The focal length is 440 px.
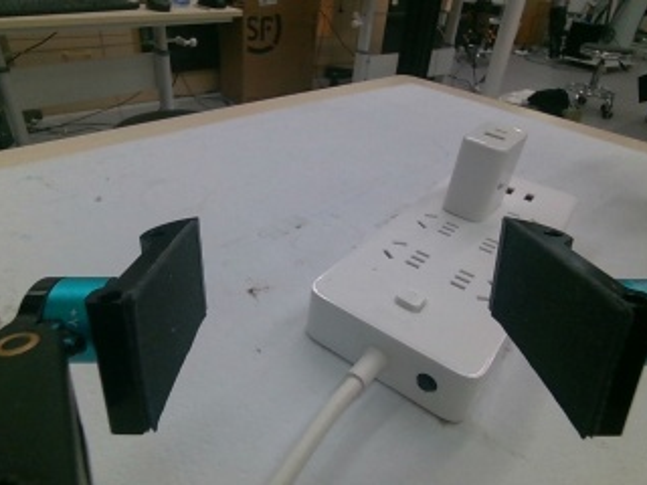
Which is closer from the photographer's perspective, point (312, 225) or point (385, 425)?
point (385, 425)

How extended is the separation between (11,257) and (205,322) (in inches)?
5.21

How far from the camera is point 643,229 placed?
35.3cm

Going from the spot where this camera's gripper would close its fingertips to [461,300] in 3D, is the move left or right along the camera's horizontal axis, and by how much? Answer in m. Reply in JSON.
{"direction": "right", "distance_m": 0.060}

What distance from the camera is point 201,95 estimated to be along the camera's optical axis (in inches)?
105.97

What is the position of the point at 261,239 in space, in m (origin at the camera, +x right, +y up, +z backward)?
(-0.042, 0.002, -0.294)

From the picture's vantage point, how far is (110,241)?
0.276 m

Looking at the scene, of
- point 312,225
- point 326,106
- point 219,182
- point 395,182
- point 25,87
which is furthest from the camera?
point 25,87

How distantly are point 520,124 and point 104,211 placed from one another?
0.491 meters

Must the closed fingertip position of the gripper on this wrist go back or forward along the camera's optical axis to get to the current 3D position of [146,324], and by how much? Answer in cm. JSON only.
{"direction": "back", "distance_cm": 4.1}

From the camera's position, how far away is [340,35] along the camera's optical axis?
9.717ft

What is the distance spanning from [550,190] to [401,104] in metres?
0.304

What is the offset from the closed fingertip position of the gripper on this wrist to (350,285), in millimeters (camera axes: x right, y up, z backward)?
(7, -14, -99)

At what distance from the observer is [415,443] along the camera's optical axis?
181 mm

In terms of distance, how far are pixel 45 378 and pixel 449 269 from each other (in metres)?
0.205

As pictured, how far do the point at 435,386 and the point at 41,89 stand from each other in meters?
1.857

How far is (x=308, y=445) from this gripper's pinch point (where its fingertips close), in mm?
86

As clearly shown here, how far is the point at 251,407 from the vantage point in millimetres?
187

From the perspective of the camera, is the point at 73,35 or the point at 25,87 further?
the point at 73,35

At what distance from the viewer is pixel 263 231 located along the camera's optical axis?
30.2 centimetres

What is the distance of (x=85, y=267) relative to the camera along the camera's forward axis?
0.253 m

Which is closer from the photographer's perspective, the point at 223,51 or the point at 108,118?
the point at 108,118

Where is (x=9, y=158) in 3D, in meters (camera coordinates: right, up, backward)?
(-0.267, 0.071, -0.362)

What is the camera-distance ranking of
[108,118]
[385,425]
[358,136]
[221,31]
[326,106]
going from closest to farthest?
1. [385,425]
2. [358,136]
3. [326,106]
4. [108,118]
5. [221,31]

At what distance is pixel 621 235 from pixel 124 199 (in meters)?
0.378

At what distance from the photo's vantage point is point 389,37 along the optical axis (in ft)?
9.290

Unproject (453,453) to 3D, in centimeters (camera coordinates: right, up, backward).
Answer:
(5.3, -8.6, -17.8)
